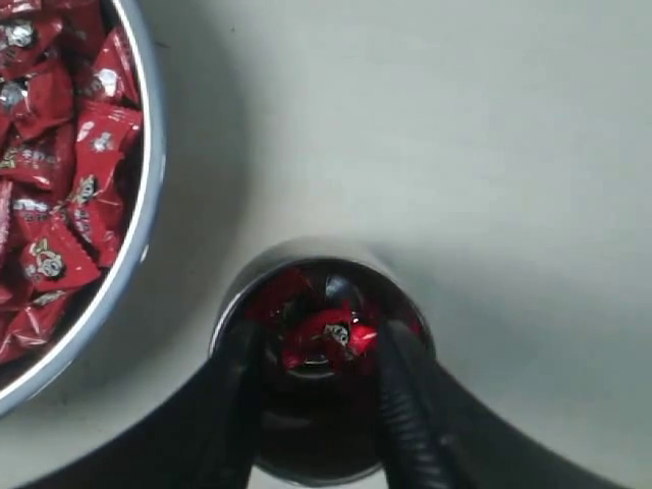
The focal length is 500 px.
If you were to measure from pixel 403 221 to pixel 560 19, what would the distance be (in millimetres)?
114

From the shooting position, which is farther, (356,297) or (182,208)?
(182,208)

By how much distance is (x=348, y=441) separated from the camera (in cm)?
16.1

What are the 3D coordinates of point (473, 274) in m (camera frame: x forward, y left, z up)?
(0.225, -0.066, -0.023)

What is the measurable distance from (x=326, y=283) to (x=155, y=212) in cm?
6.9

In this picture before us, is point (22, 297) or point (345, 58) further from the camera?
point (345, 58)

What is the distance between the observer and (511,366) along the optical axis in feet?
0.742

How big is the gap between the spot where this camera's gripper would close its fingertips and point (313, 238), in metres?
0.103

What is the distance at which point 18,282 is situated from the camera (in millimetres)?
200

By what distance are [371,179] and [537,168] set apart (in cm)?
7.5

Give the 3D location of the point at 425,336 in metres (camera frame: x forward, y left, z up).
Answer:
(0.153, -0.031, -0.035)

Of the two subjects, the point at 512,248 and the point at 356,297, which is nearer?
the point at 356,297

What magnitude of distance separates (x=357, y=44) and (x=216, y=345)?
145mm

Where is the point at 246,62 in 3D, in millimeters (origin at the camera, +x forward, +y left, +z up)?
(218, 34, 70)

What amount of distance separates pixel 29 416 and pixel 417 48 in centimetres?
23.0

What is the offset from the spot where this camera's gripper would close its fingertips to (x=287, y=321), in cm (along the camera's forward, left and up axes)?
(7.1, 1.3, -0.6)

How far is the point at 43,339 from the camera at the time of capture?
18.7 centimetres

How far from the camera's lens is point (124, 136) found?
0.194m

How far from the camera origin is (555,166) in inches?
8.92

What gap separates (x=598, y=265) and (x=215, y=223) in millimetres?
172

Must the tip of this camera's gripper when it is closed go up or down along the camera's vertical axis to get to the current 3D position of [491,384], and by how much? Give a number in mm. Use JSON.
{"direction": "down", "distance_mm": 40}

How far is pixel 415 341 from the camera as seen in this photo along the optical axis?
0.104 metres

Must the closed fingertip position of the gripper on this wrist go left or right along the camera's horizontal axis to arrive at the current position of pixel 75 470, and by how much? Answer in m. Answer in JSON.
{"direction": "left", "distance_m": 0.030}

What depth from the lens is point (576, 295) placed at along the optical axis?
8.96 inches

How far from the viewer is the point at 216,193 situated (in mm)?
218
